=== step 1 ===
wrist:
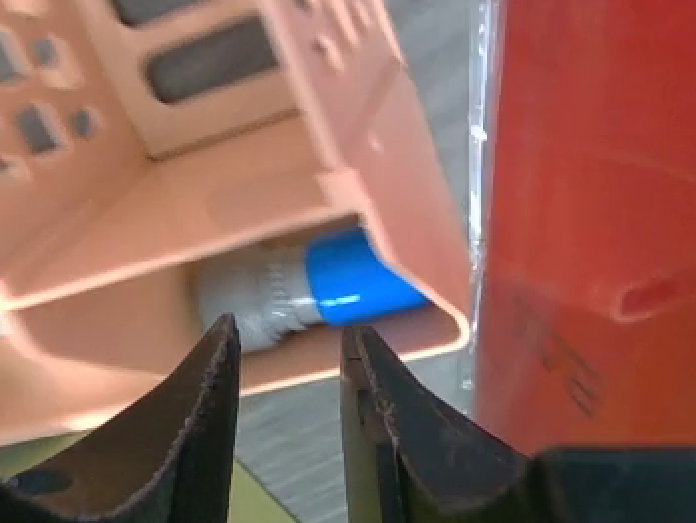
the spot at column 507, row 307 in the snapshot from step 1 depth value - 24.3 cm
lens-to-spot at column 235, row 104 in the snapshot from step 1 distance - 22.4 cm
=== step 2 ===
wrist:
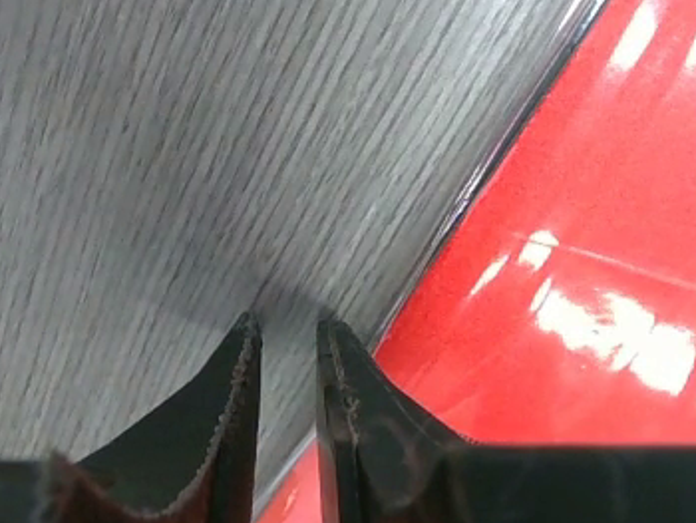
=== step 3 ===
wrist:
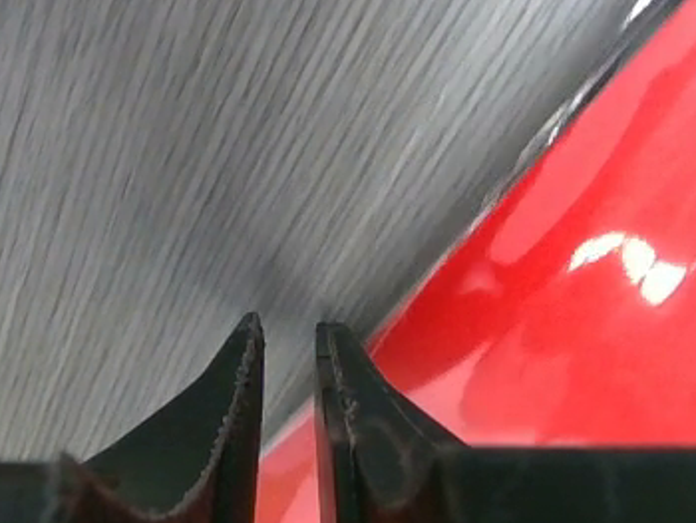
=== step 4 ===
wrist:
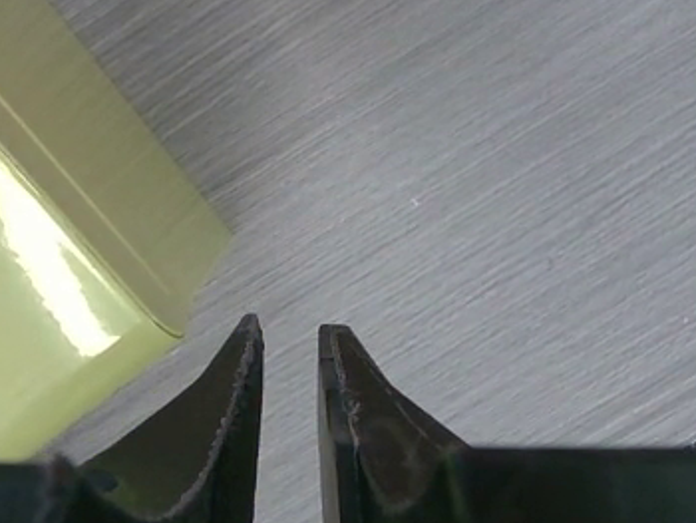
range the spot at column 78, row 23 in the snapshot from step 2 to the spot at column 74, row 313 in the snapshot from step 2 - 5.7 cm
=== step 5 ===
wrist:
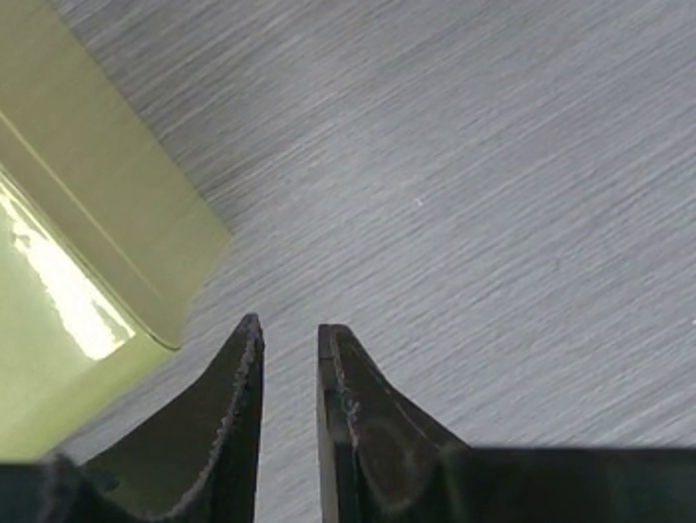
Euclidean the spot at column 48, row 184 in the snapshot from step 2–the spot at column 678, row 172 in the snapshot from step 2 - 10.7 cm
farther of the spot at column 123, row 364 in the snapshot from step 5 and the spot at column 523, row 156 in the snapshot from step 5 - the spot at column 523, row 156 in the snapshot from step 5
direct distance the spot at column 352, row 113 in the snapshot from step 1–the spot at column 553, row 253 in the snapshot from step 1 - 10.4 cm
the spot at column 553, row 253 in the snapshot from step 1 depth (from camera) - 23.2 cm
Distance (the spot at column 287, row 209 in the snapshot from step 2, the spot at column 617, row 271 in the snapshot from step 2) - 5.9 cm
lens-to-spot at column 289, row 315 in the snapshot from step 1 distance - 22.3 cm
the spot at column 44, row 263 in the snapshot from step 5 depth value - 16.6 cm
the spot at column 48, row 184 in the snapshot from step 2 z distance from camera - 13.6 cm
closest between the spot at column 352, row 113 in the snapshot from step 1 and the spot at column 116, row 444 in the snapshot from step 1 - the spot at column 116, row 444 in the snapshot from step 1
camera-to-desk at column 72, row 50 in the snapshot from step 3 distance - 12.6 cm
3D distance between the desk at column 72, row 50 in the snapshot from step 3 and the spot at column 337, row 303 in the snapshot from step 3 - 6.6 cm
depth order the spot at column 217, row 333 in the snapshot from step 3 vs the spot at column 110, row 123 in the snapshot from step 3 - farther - the spot at column 217, row 333 in the snapshot from step 3
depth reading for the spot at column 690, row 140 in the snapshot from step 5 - 36.1 cm
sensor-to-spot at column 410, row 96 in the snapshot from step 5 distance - 35.0 cm
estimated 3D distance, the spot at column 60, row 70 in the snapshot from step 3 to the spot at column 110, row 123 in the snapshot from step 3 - 1.2 cm
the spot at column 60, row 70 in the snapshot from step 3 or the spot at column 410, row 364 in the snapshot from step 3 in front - the spot at column 60, row 70 in the snapshot from step 3
